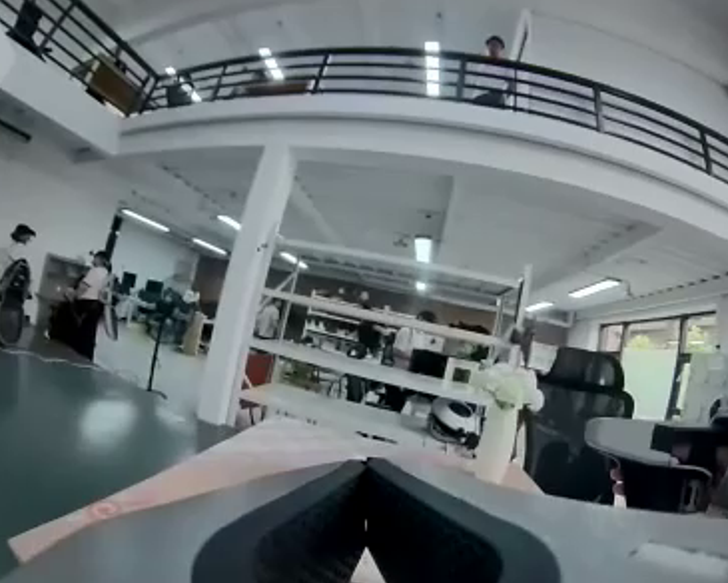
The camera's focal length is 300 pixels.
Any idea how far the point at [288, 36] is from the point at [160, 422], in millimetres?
Best guess: 6433 millimetres.

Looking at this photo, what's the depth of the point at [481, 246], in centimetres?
402.1 centimetres from the camera.

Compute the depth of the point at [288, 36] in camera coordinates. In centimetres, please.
Estimated at 466.9 centimetres.

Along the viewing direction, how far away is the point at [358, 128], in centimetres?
The depth is 221.5 centimetres.

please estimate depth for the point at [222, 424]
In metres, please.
About 2.113 metres from the camera.

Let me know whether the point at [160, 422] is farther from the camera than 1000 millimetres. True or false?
true

